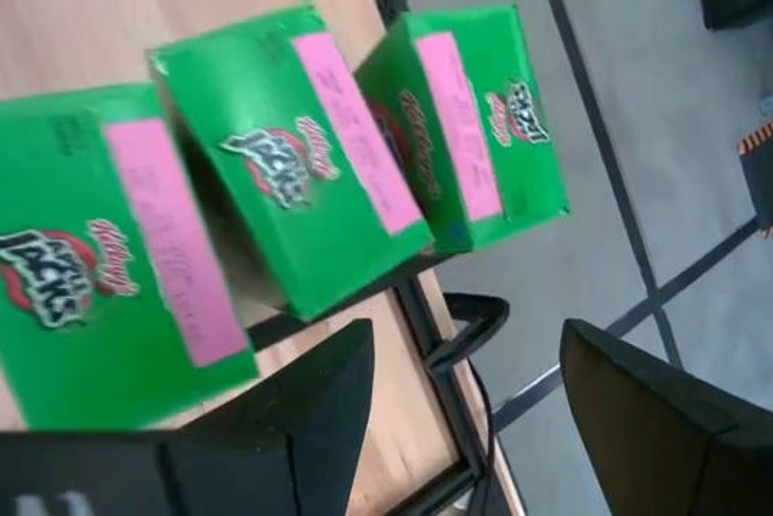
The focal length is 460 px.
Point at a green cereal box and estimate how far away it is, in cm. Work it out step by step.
Location: (256, 79)
Edge pixels: (227, 28), (364, 284)
Apparent size = √((364 − 227)² + (284 − 28)²) = 290 px
True size ≈ 6.8 cm
Depth = focal length × true size ÷ apparent size = 460 × 6.8 ÷ 290 = 10.8 cm
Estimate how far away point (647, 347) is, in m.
1.83
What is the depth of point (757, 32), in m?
2.31
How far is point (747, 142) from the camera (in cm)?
223.8
